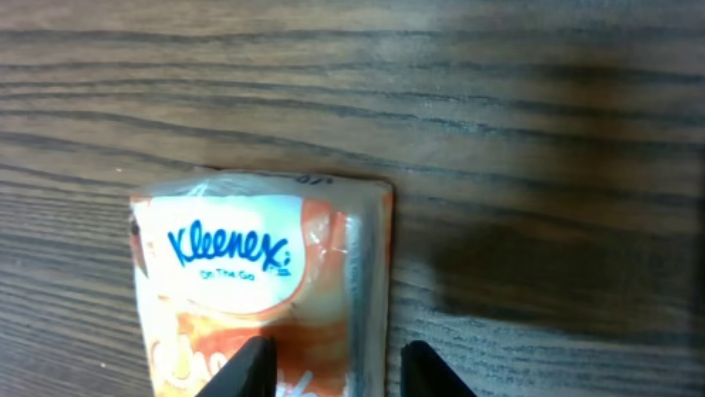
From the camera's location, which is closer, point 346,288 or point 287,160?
point 346,288

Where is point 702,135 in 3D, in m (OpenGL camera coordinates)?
(0.062, 0.011, -0.083)

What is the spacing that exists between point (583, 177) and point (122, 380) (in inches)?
5.99

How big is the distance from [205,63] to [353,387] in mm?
81

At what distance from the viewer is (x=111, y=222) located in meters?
0.135

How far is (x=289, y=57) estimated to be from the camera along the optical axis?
103mm

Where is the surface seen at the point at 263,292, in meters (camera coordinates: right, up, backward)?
(-0.018, -0.018, -0.091)

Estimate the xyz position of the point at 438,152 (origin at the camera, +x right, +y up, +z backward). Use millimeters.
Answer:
(18, 10, -99)

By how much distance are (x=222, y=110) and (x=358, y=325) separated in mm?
61

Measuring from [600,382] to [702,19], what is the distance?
0.243 feet

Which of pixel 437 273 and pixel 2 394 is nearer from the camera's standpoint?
pixel 437 273

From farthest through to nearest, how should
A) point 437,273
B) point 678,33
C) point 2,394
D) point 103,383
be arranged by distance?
point 2,394 > point 103,383 > point 437,273 > point 678,33

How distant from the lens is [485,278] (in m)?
0.103

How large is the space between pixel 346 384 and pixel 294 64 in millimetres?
70

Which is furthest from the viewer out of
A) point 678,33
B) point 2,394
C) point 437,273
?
point 2,394

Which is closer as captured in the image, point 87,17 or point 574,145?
point 574,145

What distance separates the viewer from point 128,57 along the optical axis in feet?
0.384

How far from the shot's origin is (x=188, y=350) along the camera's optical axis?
3.96 inches

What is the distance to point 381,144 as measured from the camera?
0.335 ft

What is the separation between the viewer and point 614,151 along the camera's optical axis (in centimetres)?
8.8

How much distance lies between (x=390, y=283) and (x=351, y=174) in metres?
0.028

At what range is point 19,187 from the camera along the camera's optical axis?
0.472ft

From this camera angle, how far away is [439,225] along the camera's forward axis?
10.3cm
